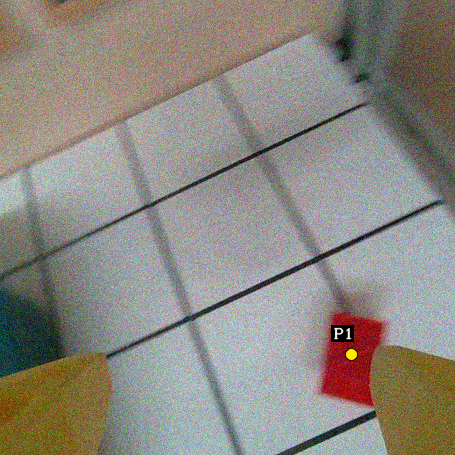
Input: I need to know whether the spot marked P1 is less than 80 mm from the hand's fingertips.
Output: No.
